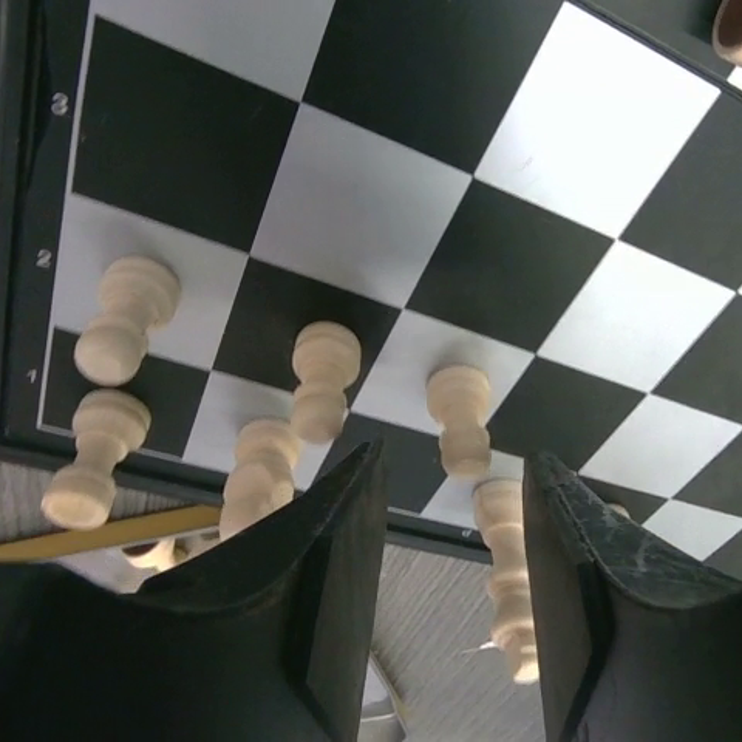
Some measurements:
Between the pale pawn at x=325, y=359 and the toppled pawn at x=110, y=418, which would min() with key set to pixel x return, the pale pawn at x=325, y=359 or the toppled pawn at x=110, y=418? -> the toppled pawn
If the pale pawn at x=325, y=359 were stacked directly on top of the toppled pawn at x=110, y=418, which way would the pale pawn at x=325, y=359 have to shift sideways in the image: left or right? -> left
